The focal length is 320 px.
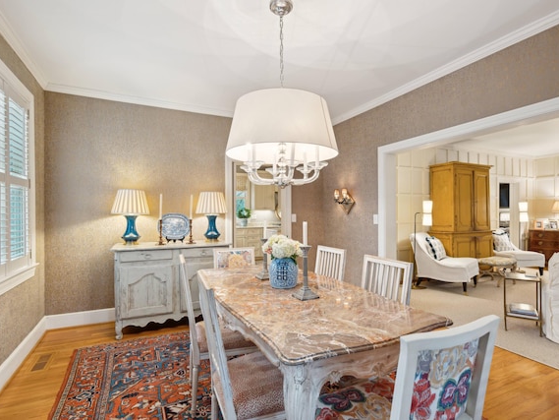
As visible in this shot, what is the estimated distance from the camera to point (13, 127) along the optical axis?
2.69 metres

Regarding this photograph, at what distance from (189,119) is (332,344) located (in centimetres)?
364

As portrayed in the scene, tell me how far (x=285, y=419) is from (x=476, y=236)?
555 centimetres

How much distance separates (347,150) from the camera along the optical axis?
449 cm

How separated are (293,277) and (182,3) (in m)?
1.93

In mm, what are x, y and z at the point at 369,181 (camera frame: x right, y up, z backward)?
(1150, 362, -4076)

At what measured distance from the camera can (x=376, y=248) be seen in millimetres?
3944

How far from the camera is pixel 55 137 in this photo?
3572mm

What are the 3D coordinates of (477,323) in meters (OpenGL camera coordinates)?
(0.59, -0.34, -0.95)

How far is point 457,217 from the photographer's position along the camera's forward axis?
5460mm

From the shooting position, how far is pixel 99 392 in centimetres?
230

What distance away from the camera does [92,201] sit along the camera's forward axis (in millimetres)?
3728

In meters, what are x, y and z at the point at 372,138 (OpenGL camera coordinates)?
(1.16, 0.89, -3.99)

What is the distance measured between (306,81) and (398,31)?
1.10m

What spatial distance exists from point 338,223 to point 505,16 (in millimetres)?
3006

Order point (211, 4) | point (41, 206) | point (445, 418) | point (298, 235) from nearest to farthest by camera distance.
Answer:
point (445, 418)
point (211, 4)
point (41, 206)
point (298, 235)

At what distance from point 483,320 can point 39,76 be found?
163 inches

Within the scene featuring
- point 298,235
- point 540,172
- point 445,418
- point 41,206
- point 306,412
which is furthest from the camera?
point 540,172

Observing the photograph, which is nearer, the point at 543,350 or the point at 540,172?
the point at 543,350

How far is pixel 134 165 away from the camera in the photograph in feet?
12.8

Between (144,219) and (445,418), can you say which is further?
(144,219)

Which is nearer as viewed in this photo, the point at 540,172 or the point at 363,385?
the point at 363,385

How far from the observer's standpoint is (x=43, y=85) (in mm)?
3450
